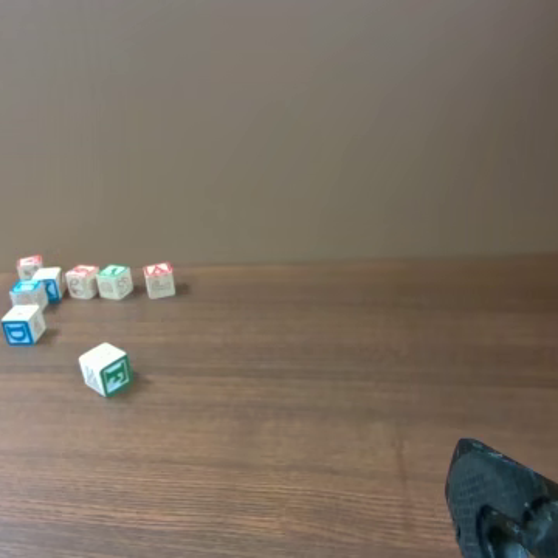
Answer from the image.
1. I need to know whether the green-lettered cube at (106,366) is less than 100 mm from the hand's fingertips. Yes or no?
No.
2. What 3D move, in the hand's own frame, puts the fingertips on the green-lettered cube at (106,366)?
Left 84 mm / down 166 mm / forward 272 mm.
